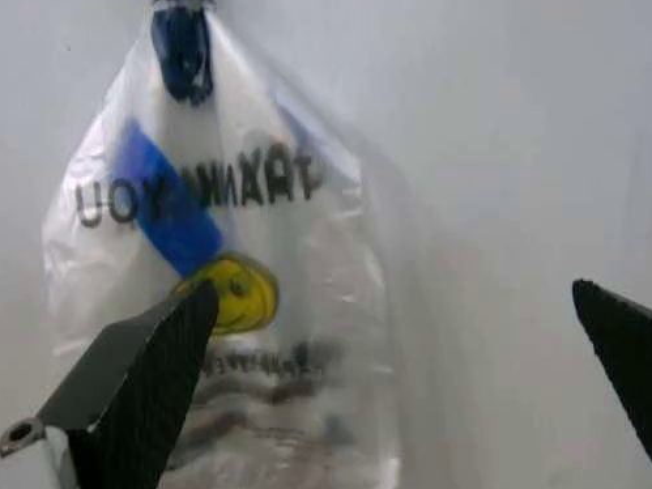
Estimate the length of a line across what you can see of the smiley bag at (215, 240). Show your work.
Real size ≈ 29.1 cm
Edge pixels: (44, 260), (367, 223)
Size in pixels = √((367 - 44)² + (260 - 223)²) = 325 px
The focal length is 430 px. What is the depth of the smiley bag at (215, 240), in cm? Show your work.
Distance = focal length · real size / size in pixels = 430 · 29.1 / 325 = 38.5 cm
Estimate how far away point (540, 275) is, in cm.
40.7
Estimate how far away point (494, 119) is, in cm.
37.9
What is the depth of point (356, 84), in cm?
38.2
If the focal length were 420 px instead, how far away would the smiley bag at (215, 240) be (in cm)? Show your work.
Distance = focal length · real size / size in pixels = 420 · 29.1 / 325 = 37.6 cm
